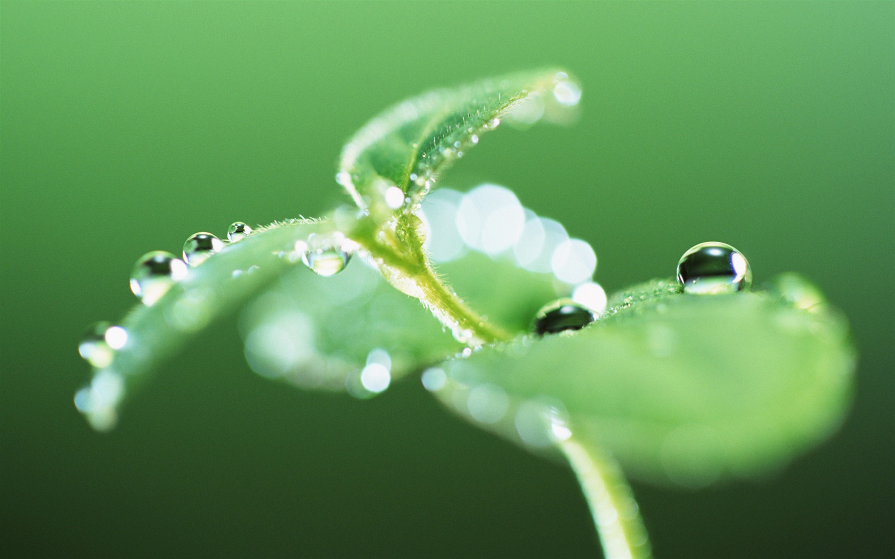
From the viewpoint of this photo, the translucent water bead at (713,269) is 3.3 centimeters away.
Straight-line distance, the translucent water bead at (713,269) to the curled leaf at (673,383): 1.7 centimeters.
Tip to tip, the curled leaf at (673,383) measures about 2.0 centimeters.
